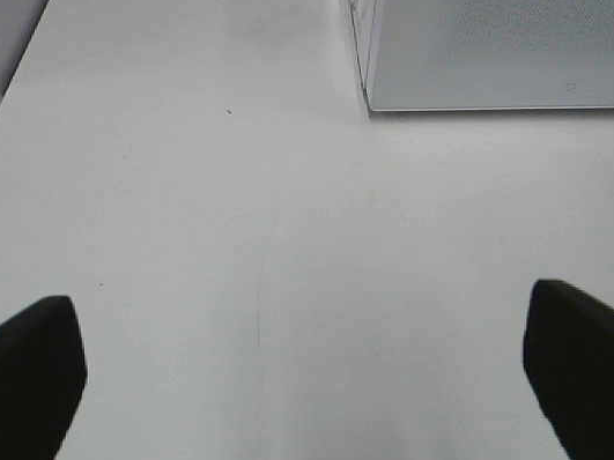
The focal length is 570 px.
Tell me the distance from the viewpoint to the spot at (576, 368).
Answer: Approx. 10.4 cm.
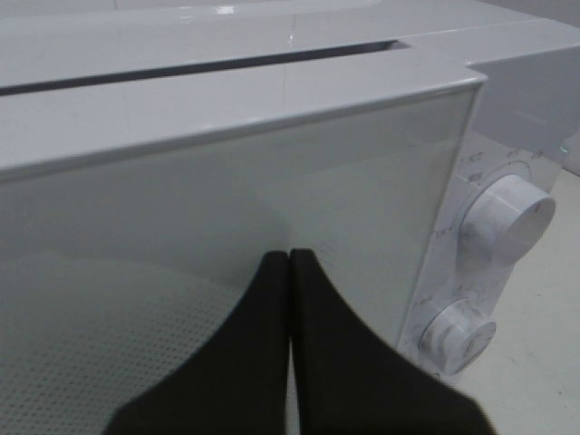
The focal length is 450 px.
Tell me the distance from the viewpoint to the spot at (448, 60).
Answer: Approx. 13.7 cm.
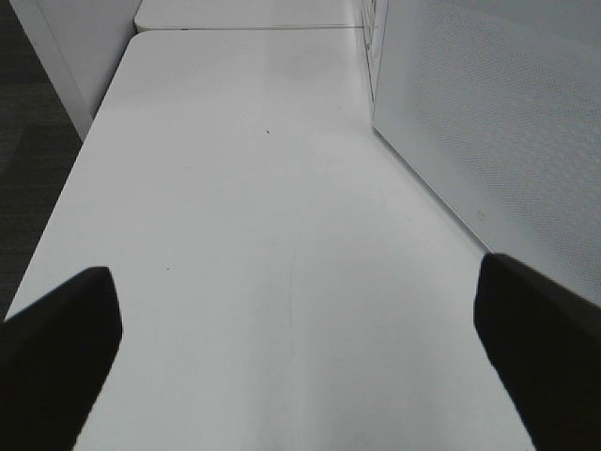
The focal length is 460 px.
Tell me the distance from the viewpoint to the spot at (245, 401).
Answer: Approx. 35.5 cm.
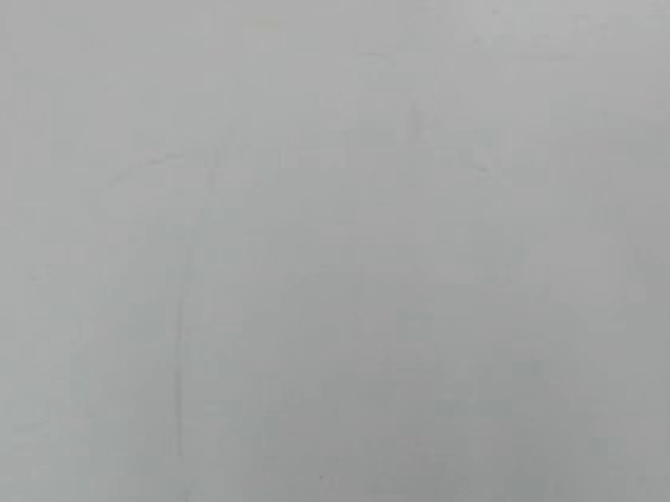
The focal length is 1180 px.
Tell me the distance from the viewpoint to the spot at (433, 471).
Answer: Approx. 39.3 cm.
